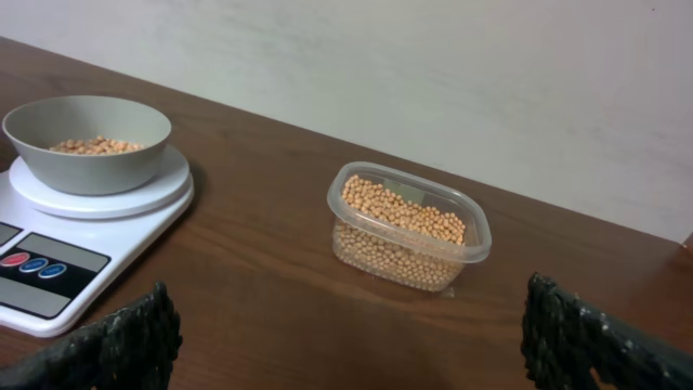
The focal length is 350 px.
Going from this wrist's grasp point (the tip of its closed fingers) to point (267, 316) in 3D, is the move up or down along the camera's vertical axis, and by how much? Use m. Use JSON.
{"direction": "down", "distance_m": 0.064}

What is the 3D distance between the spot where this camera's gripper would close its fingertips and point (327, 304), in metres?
0.22

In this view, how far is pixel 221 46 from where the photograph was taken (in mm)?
568

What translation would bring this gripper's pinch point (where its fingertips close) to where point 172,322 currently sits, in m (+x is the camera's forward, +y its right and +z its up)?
(0.000, -0.046, 0.000)

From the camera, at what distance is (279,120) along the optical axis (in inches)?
24.31

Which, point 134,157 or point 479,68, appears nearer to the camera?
point 134,157

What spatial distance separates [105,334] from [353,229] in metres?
0.25

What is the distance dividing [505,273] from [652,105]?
37.3cm

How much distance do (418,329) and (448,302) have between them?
0.176ft

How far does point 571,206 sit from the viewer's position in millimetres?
618

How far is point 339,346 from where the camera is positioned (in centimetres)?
27.4

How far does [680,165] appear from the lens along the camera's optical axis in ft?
1.83

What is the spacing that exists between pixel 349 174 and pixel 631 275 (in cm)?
42.4

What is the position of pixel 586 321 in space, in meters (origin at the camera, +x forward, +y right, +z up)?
(0.069, 0.048, -0.025)

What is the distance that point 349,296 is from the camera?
12.55 inches

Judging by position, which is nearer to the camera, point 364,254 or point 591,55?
point 364,254

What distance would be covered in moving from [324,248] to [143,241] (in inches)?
6.51

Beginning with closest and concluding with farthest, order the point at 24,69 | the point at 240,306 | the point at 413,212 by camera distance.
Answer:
the point at 240,306, the point at 413,212, the point at 24,69

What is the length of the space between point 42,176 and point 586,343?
1.154ft

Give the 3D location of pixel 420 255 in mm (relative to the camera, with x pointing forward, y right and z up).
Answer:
(313, 69, -55)

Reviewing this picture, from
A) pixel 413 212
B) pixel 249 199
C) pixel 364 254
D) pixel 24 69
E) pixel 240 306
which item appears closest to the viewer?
pixel 240 306

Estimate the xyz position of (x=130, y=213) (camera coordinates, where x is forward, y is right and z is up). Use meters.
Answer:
(0.295, -0.180, -0.018)

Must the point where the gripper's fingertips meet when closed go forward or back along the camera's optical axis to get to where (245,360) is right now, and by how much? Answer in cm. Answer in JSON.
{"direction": "forward", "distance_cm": 15.1}

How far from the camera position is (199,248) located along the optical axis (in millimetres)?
322

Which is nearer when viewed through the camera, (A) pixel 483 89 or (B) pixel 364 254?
(B) pixel 364 254

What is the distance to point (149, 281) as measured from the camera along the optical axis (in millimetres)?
280

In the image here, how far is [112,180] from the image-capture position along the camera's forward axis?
0.28 m
